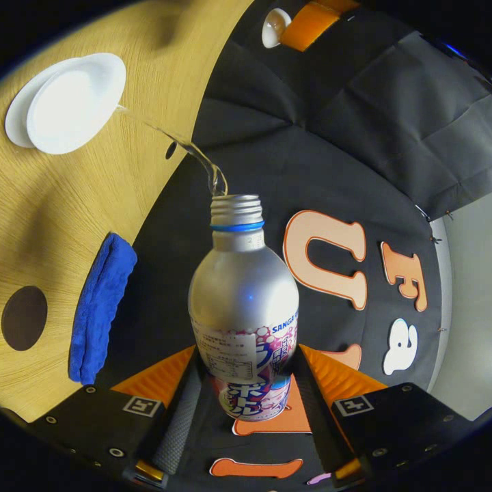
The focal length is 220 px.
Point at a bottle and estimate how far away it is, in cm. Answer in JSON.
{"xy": [242, 298], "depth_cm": 9.1}
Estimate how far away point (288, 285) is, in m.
0.10
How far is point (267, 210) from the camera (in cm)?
52.2
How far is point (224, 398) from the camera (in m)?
0.11
